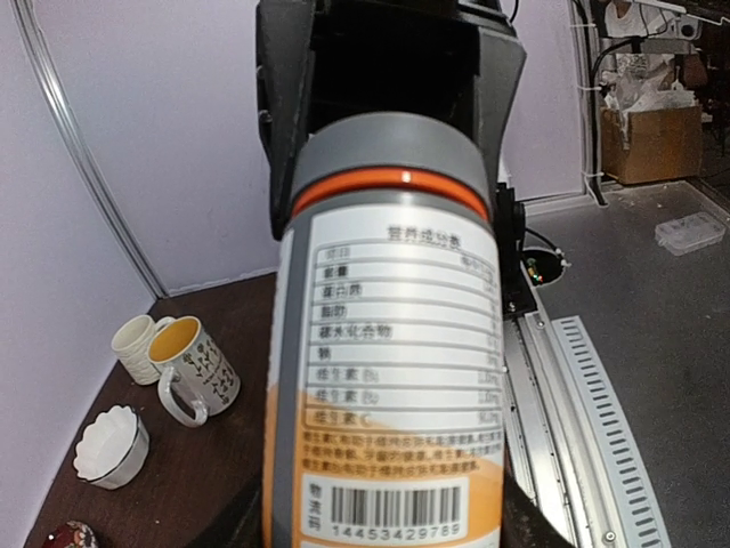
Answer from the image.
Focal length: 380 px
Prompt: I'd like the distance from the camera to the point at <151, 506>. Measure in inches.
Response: 14.9 inches

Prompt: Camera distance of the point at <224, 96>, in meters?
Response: 0.612 meters

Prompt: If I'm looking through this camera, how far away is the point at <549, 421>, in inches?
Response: 13.9 inches

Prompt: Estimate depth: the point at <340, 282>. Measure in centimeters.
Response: 6.6 centimeters

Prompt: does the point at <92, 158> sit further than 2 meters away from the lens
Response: Nope

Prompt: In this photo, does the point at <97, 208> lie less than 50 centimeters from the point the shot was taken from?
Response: Nope

